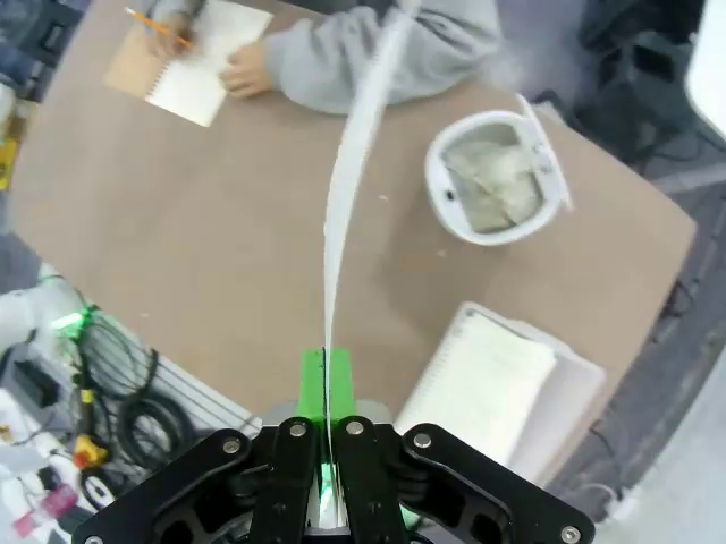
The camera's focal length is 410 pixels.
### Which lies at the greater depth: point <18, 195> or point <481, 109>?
Point <18, 195>

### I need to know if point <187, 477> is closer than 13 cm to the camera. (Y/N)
Y

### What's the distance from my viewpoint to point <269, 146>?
56.1 cm

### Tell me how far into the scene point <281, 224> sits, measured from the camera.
57.1 cm

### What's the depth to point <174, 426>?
78.5 cm

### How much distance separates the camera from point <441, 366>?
55.3 cm

